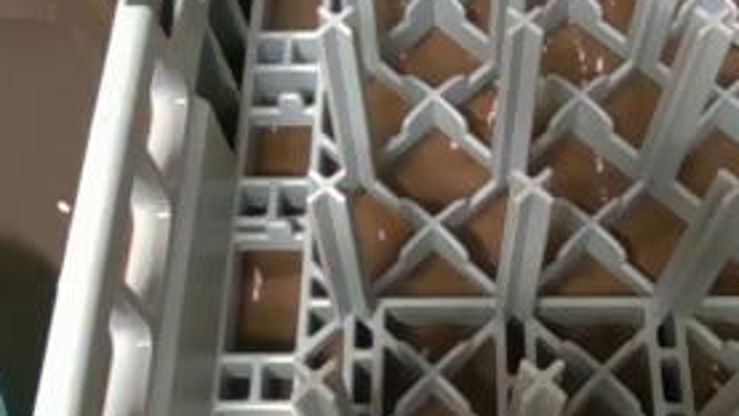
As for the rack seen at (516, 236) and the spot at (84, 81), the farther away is the spot at (84, 81).
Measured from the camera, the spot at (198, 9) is 29.2cm away.
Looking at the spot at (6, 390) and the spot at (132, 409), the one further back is the spot at (6, 390).
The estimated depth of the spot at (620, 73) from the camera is 33.4cm.
